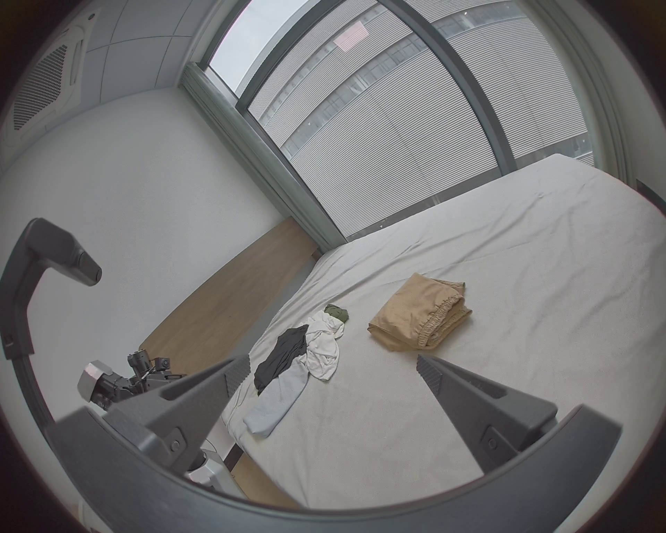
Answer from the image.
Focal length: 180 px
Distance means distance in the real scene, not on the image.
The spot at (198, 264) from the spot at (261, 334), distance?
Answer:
60 cm
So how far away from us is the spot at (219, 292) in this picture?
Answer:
99 cm
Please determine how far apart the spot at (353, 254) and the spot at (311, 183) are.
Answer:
76 cm
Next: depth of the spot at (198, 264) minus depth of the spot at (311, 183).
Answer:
-48 cm
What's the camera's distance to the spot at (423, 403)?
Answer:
30 cm
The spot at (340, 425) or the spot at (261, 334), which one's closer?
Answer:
the spot at (340, 425)
